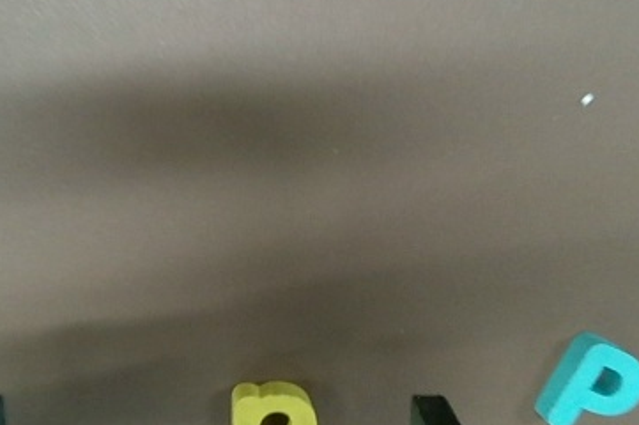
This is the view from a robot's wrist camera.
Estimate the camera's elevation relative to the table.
7.3 in
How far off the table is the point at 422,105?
0.0 in
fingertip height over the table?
1.5 in
